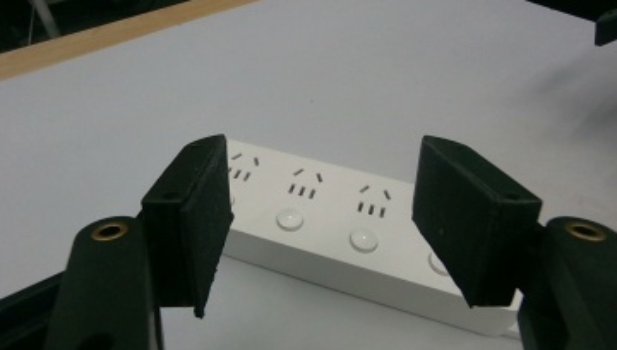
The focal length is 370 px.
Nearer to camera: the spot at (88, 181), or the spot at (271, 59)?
The spot at (88, 181)
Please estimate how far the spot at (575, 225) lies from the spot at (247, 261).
7.0 inches
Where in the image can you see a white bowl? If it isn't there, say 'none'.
none
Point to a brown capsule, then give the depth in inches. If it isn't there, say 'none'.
none
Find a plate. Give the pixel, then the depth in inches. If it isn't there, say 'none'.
none
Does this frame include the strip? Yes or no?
Yes
